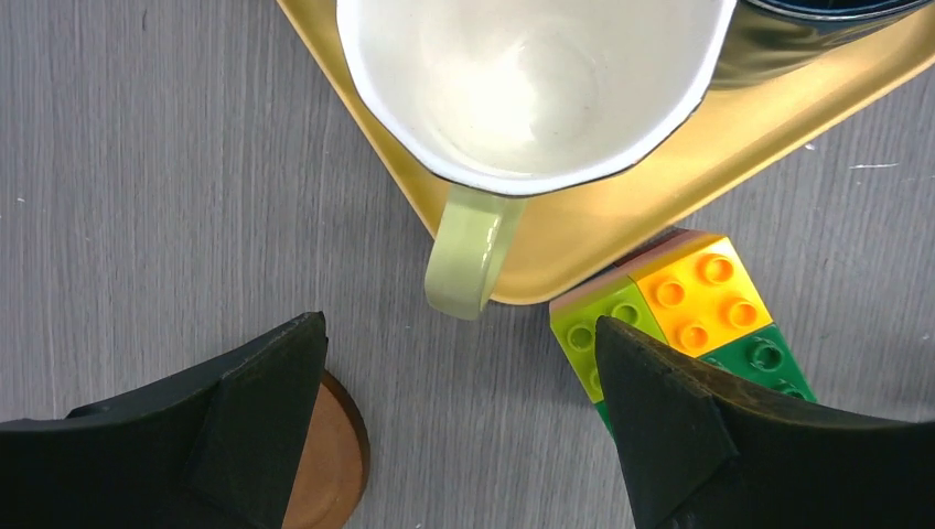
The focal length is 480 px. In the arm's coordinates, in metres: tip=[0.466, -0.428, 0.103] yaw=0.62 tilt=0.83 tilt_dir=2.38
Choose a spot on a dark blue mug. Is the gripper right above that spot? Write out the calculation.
Dark blue mug: at (784, 32)
Where the gripper would land: (490, 299)
Offset right in the picture: about 0.087 m
Offset up in the picture: about 0.080 m
Picture right, in the arm's axes = (cos(yaw), sin(yaw)) = (cos(0.62), sin(0.62)) = (0.814, 0.581)
Picture up, in the arm's axes = (-sin(yaw), cos(yaw)) = (-0.581, 0.814)
Move = offset right * picture right + offset up * picture up = 0.087 * (0.814, 0.581) + 0.080 * (-0.581, 0.814) = (0.024, 0.116) m
New position = tip + move = (0.466, -0.428) + (0.024, 0.116) = (0.490, -0.312) m
Length of the move = sqrt(0.024^2 + 0.116^2) = 0.118 m
Lined up (within 0.02 m)? 0.118 >= 0.02, so no
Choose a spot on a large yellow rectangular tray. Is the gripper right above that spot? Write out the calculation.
Large yellow rectangular tray: at (589, 220)
Where the gripper would land: (490, 299)
Offset right in the picture: about 0.042 m
Offset up in the picture: about 0.035 m
Picture right, in the arm's axes = (cos(yaw), sin(yaw)) = (cos(0.62), sin(0.62)) = (0.814, 0.581)
Picture up, in the arm's axes = (-sin(yaw), cos(yaw)) = (-0.581, 0.814)
Move = offset right * picture right + offset up * picture up = 0.042 * (0.814, 0.581) + 0.035 * (-0.581, 0.814) = (0.014, 0.053) m
New position = tip + move = (0.466, -0.428) + (0.014, 0.053) = (0.480, -0.375) m
Length of the move = sqrt(0.014^2 + 0.053^2) = 0.055 m
Lined up (within 0.02 m)? 0.055 >= 0.02, so no
